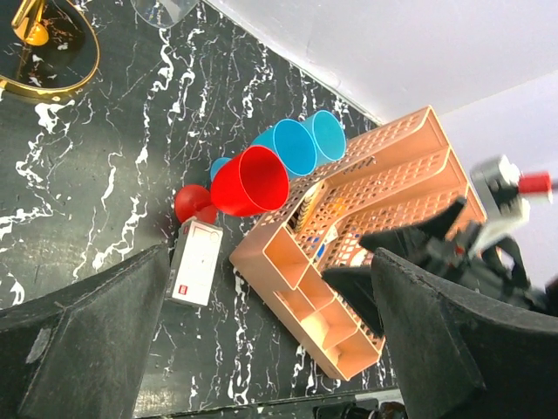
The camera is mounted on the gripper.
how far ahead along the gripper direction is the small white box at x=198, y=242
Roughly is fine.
Measured along the approach axis, the fingertips are short of the small white box by 0.20 metres.
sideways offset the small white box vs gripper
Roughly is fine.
I need to move sideways to line up with the small white box, and the move is 0.11 metres to the left.
